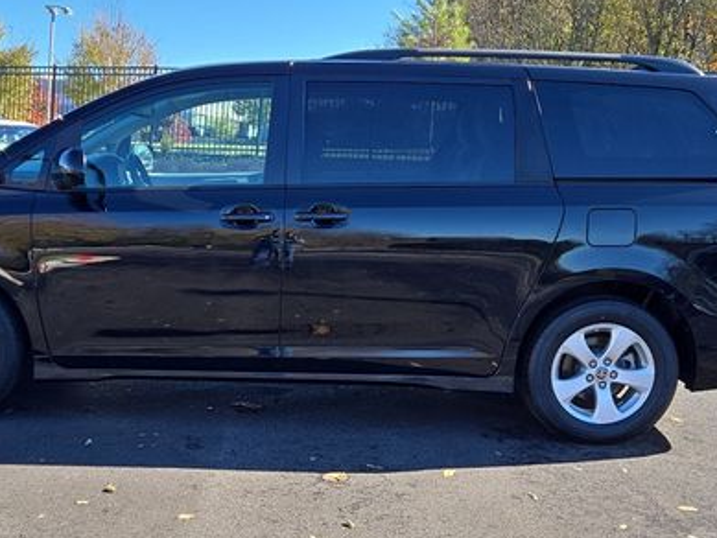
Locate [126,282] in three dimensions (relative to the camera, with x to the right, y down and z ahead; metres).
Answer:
(-1.17, 0.07, 4.44)

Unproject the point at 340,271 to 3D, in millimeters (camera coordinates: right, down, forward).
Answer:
(-95, 15, 4483)

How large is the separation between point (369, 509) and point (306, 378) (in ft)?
3.33

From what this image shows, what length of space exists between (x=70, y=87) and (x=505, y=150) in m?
19.8

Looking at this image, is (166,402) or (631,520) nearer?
(631,520)

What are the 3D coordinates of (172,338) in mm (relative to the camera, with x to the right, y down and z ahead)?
(-952, 353, 4508)

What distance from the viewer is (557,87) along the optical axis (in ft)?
15.6

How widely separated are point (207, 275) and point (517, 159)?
1669mm

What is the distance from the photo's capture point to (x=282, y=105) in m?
4.58

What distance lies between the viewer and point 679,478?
4.38 meters

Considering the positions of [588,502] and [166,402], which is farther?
[166,402]

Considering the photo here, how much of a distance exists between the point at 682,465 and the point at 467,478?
46.5 inches

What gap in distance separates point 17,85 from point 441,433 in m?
21.6

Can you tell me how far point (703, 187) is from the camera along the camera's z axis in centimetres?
468

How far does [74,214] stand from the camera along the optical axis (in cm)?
442

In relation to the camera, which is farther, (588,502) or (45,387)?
(45,387)

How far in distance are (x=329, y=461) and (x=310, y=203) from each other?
1.27m

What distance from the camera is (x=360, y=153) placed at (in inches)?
180

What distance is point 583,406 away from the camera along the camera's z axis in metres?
4.73

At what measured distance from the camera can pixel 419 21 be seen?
94.3ft

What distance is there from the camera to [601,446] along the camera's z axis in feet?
15.5
